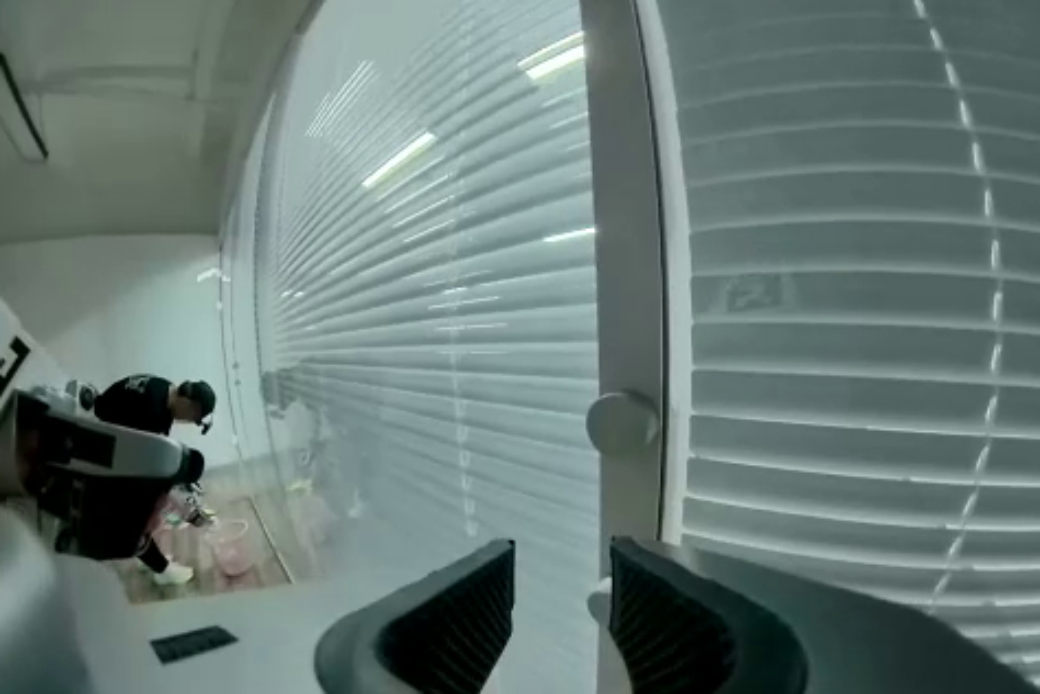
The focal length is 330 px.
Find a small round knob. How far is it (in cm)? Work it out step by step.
Position in the image: (617, 424)
Endpoints: (586, 424), (659, 424)
Span in the image = 659 − 586 = 73 px
Actual span ≈ 3.4 cm
Depth = focal length × actual span / span in the image = 330 × 3.4 / 73 = 15.4 cm
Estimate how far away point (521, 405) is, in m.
0.230
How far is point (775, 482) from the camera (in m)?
0.138
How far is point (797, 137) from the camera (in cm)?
11.2
